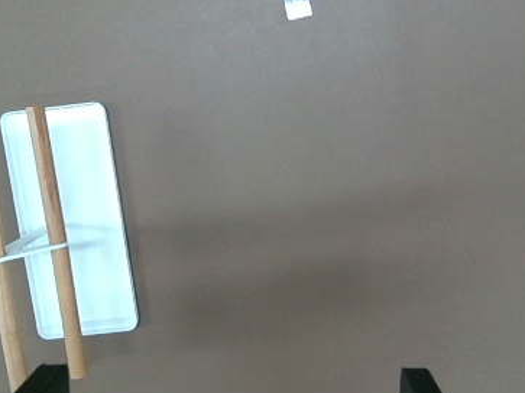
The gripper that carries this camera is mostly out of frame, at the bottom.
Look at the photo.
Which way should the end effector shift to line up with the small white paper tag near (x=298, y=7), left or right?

I'd say right.

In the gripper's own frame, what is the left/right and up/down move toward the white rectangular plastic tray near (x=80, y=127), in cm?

The gripper should go 18.2 cm left and 6.6 cm up.

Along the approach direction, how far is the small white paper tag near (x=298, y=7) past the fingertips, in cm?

39.9 cm more.

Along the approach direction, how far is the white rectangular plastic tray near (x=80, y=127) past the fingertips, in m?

About 0.401 m, forward only.

